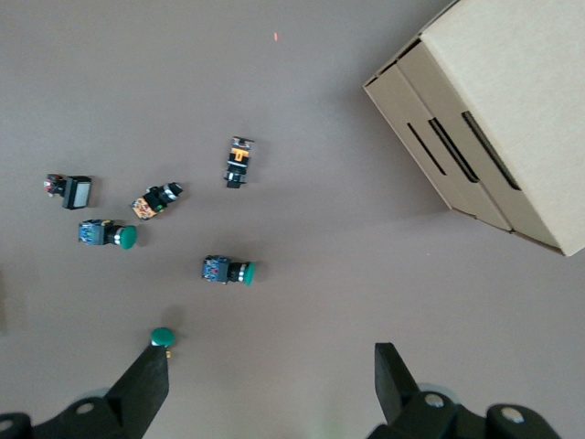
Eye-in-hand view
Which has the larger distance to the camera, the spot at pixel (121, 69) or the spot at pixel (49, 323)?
the spot at pixel (49, 323)

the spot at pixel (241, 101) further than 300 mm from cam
yep

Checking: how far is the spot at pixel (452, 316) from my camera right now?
609 mm

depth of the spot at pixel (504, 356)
625 mm

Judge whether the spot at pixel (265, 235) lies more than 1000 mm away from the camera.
nope

